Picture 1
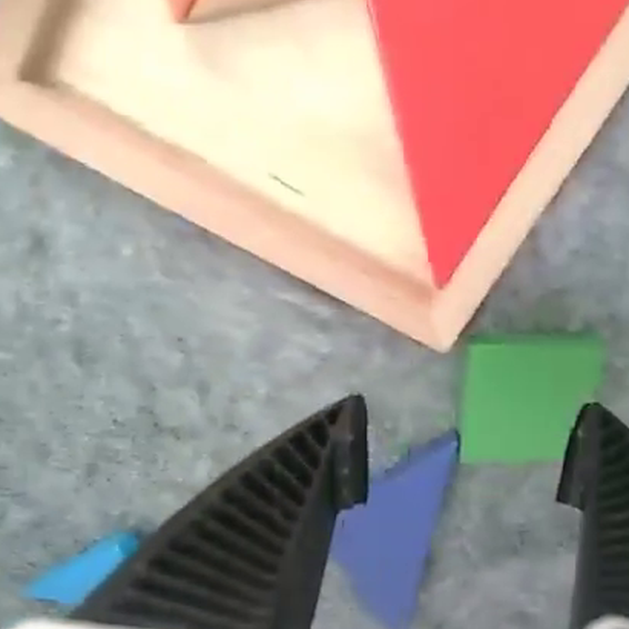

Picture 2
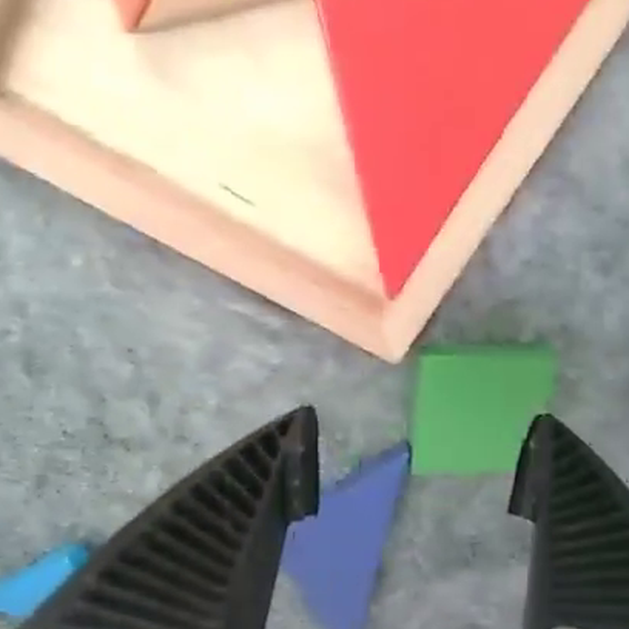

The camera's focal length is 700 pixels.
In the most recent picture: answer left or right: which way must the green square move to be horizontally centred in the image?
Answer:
Left.
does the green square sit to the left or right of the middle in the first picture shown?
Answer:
Right.
